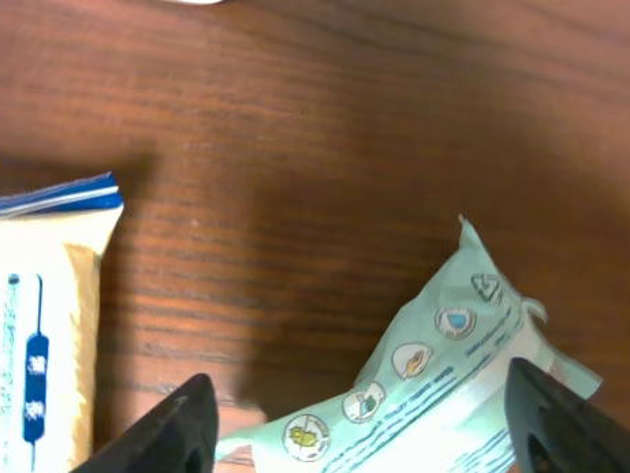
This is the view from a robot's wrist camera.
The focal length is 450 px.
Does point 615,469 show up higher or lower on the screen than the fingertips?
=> lower
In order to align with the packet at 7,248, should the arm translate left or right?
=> left
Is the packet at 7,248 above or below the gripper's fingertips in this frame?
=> above
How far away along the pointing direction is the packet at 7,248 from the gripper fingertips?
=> about 3.4 cm
